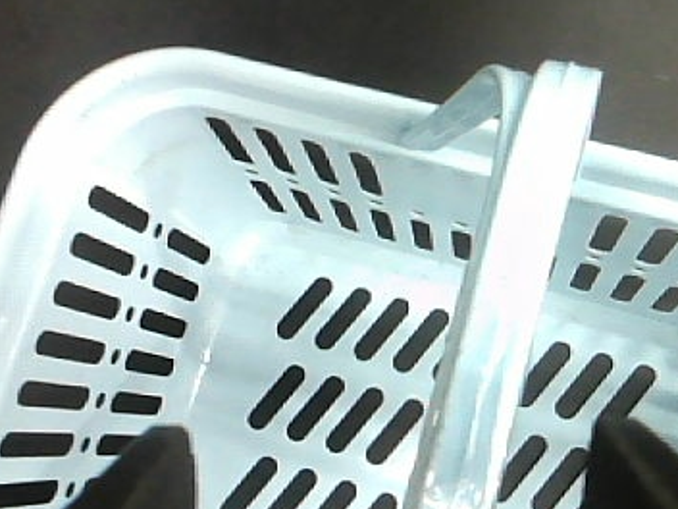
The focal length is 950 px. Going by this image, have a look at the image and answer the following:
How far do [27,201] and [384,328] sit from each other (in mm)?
173

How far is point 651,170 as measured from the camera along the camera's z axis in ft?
0.85

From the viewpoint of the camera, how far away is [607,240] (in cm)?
32.8

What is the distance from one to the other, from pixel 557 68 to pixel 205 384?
0.28 meters

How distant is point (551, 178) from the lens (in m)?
0.16

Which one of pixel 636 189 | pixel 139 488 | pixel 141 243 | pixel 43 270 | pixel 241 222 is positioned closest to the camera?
pixel 139 488

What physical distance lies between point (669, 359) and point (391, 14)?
0.654 feet

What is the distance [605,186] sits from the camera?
10.59 inches

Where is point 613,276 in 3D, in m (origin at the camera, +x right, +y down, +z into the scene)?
(0.102, 0.008, 0.349)

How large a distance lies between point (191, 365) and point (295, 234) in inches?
2.85

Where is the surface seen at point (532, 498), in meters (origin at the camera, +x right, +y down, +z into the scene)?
(0.080, 0.101, 0.390)

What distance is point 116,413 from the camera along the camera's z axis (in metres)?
0.37

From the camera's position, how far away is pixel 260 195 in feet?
1.26

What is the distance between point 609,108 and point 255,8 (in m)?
0.17

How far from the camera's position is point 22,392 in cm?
31.8

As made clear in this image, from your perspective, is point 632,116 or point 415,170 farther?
point 632,116

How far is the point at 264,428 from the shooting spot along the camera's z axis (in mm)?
415

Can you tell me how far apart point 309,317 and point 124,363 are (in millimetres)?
91

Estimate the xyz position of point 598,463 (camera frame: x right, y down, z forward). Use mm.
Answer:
(32, 26, 116)

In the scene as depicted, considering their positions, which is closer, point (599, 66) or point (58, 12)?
point (599, 66)

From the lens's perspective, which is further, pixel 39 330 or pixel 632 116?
pixel 632 116

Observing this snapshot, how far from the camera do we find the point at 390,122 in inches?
10.94

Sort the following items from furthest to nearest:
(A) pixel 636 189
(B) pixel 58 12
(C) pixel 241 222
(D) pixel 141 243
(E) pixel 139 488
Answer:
1. (B) pixel 58 12
2. (C) pixel 241 222
3. (D) pixel 141 243
4. (A) pixel 636 189
5. (E) pixel 139 488
